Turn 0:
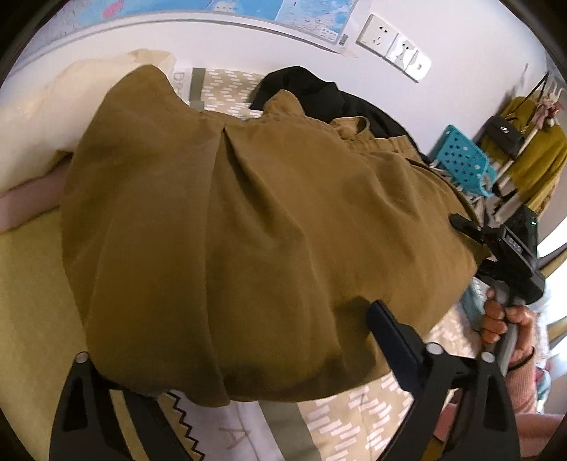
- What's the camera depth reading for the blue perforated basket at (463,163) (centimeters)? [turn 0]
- Relative to the camera, the blue perforated basket at (463,163) sits at a depth of 61.7 cm.
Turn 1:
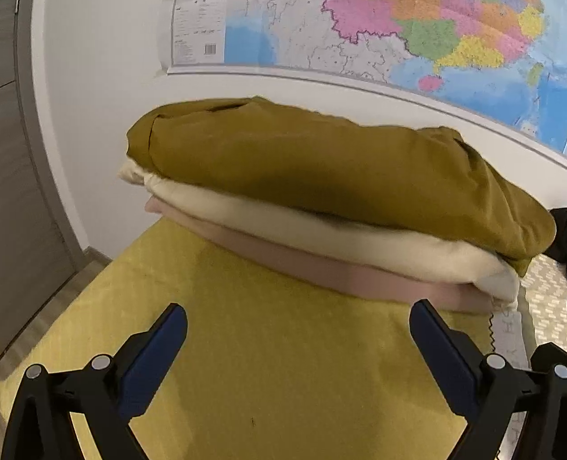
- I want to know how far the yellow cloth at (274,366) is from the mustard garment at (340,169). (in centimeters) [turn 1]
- The segment joining the yellow cloth at (274,366) and the mustard garment at (340,169) has a length of 15.9 cm.
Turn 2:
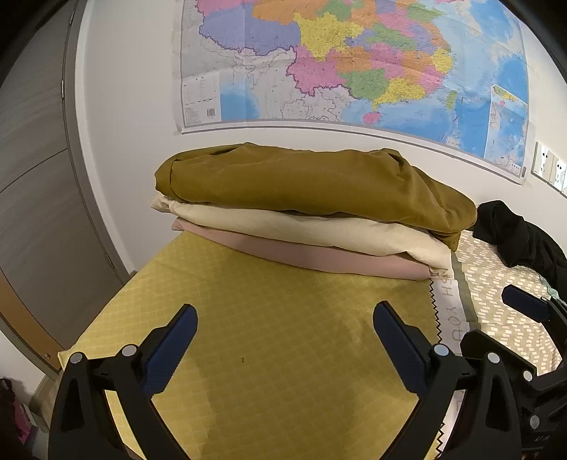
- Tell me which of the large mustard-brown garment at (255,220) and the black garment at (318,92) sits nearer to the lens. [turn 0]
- From the camera's viewpoint, the closer of the large mustard-brown garment at (255,220) and the black garment at (318,92) is the large mustard-brown garment.
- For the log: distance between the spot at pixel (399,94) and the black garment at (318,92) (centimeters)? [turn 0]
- The distance separating the spot at pixel (399,94) and the black garment at (318,92) is roughly 35.7 cm.
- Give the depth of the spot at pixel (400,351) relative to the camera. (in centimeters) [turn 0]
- Seen from the camera, the spot at pixel (400,351) lies at a depth of 7.0 cm.
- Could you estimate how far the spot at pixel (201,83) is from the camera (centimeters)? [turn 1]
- The camera sees the spot at pixel (201,83) at a depth of 48.1 cm.
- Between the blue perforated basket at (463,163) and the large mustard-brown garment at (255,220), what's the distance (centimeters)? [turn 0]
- The distance separating the blue perforated basket at (463,163) and the large mustard-brown garment at (255,220) is roughly 94.9 cm.
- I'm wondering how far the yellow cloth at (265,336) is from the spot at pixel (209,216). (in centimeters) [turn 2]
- The direct distance between the spot at pixel (209,216) and the yellow cloth at (265,336) works out to 18.5 cm.
